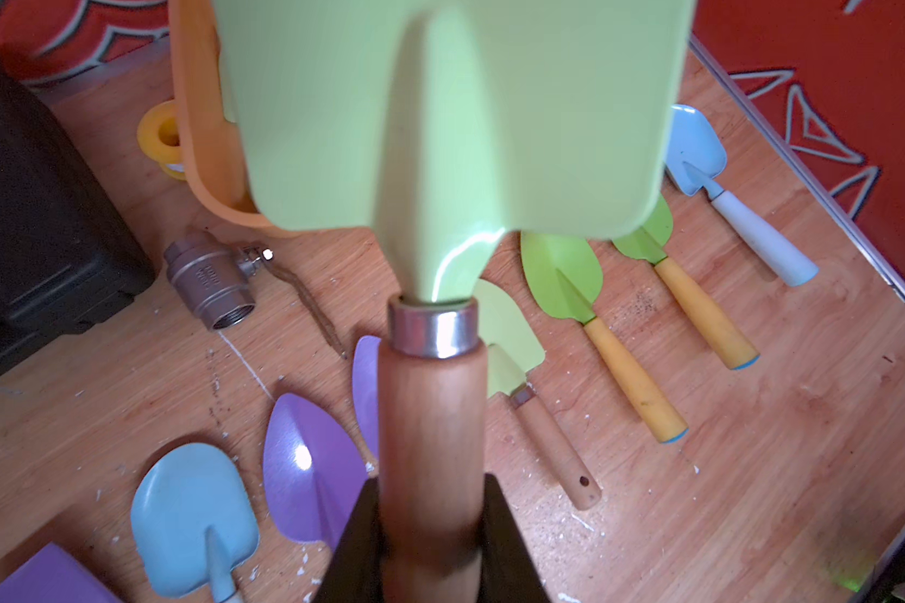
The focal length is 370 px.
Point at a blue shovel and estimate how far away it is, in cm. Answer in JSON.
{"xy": [195, 528], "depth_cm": 26.0}
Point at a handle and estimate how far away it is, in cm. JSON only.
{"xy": [659, 415], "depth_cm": 28.6}
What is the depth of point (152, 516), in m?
0.26
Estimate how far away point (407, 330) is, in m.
0.07
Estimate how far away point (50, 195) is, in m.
0.24
